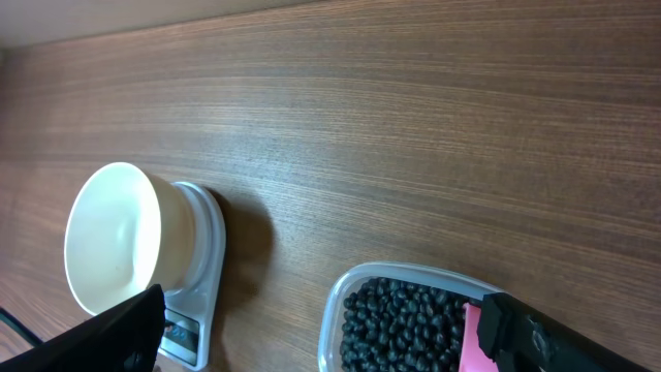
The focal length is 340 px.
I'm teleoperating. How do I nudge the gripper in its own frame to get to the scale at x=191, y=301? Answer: 0.165 meters to the left, 0.222 meters down, 0.233 meters forward
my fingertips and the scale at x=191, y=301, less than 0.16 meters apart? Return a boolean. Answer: false
